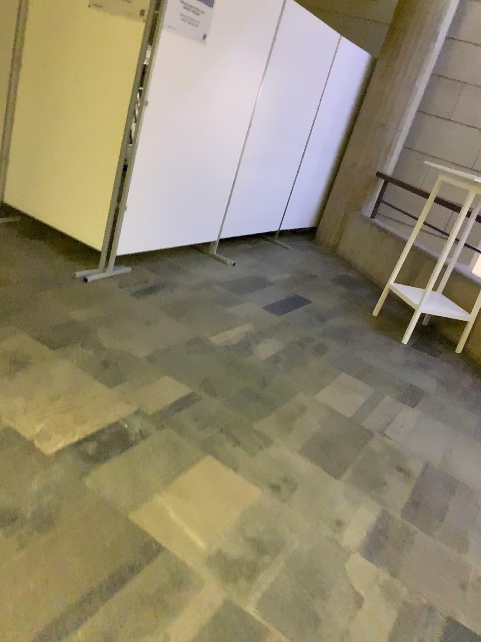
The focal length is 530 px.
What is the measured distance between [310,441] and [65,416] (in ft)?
3.36

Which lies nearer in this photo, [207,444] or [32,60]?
[207,444]

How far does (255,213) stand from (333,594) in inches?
143

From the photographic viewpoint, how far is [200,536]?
1.65 m

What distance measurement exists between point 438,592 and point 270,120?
141 inches

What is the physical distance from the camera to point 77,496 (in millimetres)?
1654

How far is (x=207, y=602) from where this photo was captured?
56.9 inches

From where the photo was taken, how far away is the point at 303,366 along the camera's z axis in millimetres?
2979

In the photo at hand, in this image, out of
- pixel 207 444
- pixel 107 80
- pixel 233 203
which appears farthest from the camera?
pixel 233 203

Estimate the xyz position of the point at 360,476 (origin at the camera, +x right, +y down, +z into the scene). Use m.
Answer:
(0.49, 0.66, 2.17)

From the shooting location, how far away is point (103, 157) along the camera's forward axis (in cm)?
318

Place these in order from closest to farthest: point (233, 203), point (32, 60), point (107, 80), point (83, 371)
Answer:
1. point (83, 371)
2. point (107, 80)
3. point (32, 60)
4. point (233, 203)

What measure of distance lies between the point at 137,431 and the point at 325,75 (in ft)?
13.0

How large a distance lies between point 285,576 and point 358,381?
156 cm

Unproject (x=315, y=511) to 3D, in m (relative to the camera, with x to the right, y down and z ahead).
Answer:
(0.27, 0.71, 1.90)

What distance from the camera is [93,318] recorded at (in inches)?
109

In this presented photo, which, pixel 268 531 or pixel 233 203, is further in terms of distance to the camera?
pixel 233 203

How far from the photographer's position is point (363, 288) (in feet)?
15.8

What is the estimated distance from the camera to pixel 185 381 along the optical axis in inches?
97.4

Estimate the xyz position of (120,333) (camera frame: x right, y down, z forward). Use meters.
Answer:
(-0.61, 0.10, 2.70)

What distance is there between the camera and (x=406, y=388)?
3100 millimetres

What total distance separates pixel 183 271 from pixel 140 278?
443 mm

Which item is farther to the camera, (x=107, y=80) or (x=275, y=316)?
(x=275, y=316)
